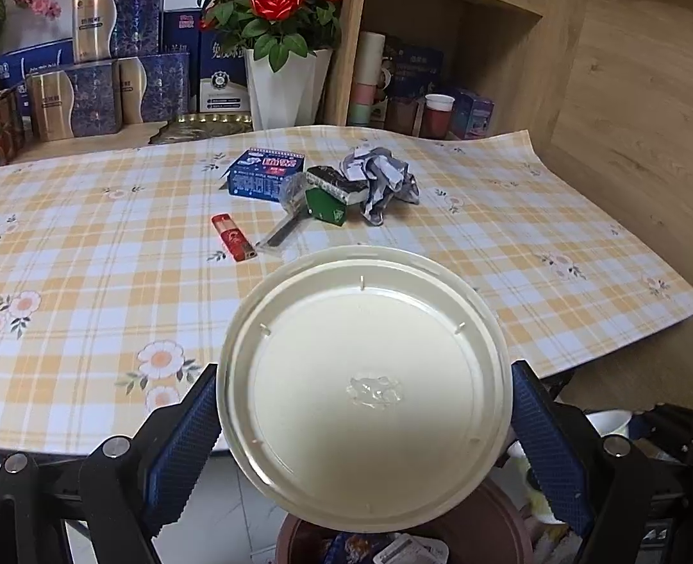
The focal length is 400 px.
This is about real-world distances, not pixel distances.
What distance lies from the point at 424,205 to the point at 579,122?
539mm

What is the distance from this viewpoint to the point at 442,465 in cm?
10.8

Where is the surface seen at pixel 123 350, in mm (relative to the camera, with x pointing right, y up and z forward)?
(-180, -57, 280)

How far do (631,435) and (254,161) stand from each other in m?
0.505

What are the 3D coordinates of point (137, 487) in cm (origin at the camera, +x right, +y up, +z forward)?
(-4.3, -4.3, 6.5)

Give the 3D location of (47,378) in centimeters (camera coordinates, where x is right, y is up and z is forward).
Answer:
(-23.8, -8.0, 24.1)

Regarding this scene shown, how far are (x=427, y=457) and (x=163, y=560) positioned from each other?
0.689 m

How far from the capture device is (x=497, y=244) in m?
0.481

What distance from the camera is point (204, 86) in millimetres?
817

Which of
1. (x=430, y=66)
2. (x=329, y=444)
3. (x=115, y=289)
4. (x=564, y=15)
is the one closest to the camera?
(x=329, y=444)

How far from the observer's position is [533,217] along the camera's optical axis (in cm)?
56.4

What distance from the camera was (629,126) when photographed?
2.009ft

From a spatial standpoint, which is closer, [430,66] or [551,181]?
[551,181]

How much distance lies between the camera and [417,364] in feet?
0.421

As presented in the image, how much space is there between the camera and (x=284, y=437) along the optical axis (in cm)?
11.3

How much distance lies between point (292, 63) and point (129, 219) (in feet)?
1.319

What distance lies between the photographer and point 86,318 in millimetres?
297

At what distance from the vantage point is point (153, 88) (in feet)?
2.419

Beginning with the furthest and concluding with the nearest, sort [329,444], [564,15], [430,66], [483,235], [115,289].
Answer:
[430,66] > [564,15] > [483,235] > [115,289] > [329,444]

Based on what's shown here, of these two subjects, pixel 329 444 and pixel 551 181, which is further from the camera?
pixel 551 181

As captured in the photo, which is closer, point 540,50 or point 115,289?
point 115,289

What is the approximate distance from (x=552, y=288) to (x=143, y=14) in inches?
35.57

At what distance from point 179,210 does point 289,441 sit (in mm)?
410
